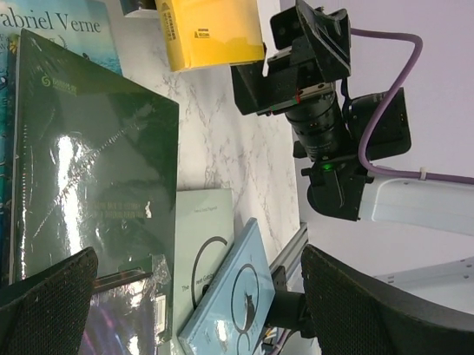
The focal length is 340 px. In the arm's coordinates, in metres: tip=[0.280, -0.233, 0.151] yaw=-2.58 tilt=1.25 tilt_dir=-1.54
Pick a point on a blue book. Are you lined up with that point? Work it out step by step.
Blue book: at (218, 338)
Spot straight below the gripper: (56, 248)
Offset right in the image ~ 0.221 m
Offset up in the image ~ -0.108 m
Image right, in the arm's axes = (cos(yaw), sin(yaw)) = (cos(-2.58), sin(-2.58)) = (-0.846, -0.533)
Image up, in the arm's axes = (-sin(yaw), cos(yaw)) = (0.533, -0.846)
Move = offset right * image right + offset up * image up = 0.221 * (-0.846, -0.533) + (-0.108) * (0.533, -0.846) = (-0.245, -0.026) m
Goal = tip + move = (0.280, -0.233) + (-0.245, -0.026) = (0.035, -0.259) m
Length of the move = sqrt((-0.245)**2 + (-0.026)**2) = 0.246 m
Lined up (within 0.02 m)? 0.246 >= 0.02, so no
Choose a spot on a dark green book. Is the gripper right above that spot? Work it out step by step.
Dark green book: at (95, 167)
Spot straight below the gripper: (56, 248)
Offset right in the image ~ 0.025 m
Offset up in the image ~ 0.054 m
Image right, in the arm's axes = (cos(yaw), sin(yaw)) = (cos(-2.58), sin(-2.58)) = (-0.846, -0.533)
Image up, in the arm's axes = (-sin(yaw), cos(yaw)) = (0.533, -0.846)
Move = offset right * image right + offset up * image up = 0.025 * (-0.846, -0.533) + 0.054 * (0.533, -0.846) = (0.008, -0.059) m
Goal = tip + move = (0.280, -0.233) + (0.008, -0.059) = (0.288, -0.292) m
Length of the move = sqrt(0.008**2 + (-0.059)**2) = 0.060 m
Lined up (within 0.02 m)? 0.060 >= 0.02, so no
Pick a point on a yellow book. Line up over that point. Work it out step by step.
Yellow book: at (207, 32)
Spot straight below the gripper: (56, 248)
Offset right in the image ~ 0.068 m
Offset up in the image ~ 0.151 m
Image right, in the arm's axes = (cos(yaw), sin(yaw)) = (cos(-2.58), sin(-2.58)) = (-0.846, -0.533)
Image up, in the arm's axes = (-sin(yaw), cos(yaw)) = (0.533, -0.846)
Move = offset right * image right + offset up * image up = 0.068 * (-0.846, -0.533) + 0.151 * (0.533, -0.846) = (0.023, -0.164) m
Goal = tip + move = (0.280, -0.233) + (0.023, -0.164) = (0.303, -0.397) m
Length of the move = sqrt(0.023**2 + (-0.164)**2) = 0.166 m
Lined up before moving (within 0.02 m)? 0.166 >= 0.02, so no
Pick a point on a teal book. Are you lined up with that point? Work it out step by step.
Teal book: at (205, 236)
Spot straight below the gripper: (56, 248)
Offset right in the image ~ 0.210 m
Offset up in the image ~ 0.009 m
Image right, in the arm's axes = (cos(yaw), sin(yaw)) = (cos(-2.58), sin(-2.58)) = (-0.846, -0.533)
Image up, in the arm's axes = (-sin(yaw), cos(yaw)) = (0.533, -0.846)
Move = offset right * image right + offset up * image up = 0.210 * (-0.846, -0.533) + 0.009 * (0.533, -0.846) = (-0.173, -0.120) m
Goal = tip + move = (0.280, -0.233) + (-0.173, -0.120) = (0.107, -0.353) m
Length of the move = sqrt((-0.173)**2 + (-0.120)**2) = 0.211 m
Lined up (within 0.02 m)? 0.211 >= 0.02, so no
